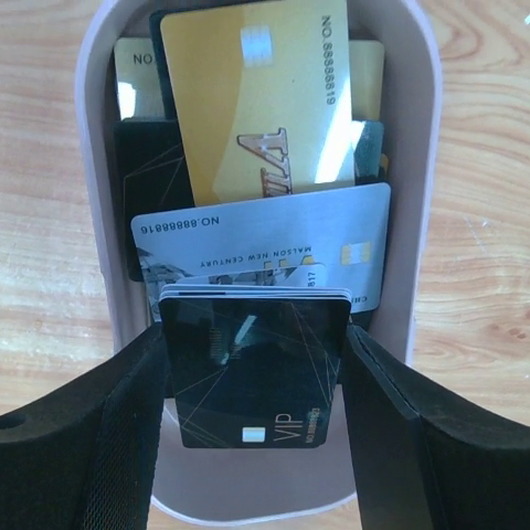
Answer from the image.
**Can I get the width of the gold card at pixel (x=136, y=69), in meters? Digits only.**
0.013

**Check the length of the gold card at pixel (x=136, y=69). [meters] Digits only.**
0.022

**How far is the yellow credit card at pixel (x=256, y=54) to the gold card at pixel (x=136, y=69), in meters? Digits only.**
0.037

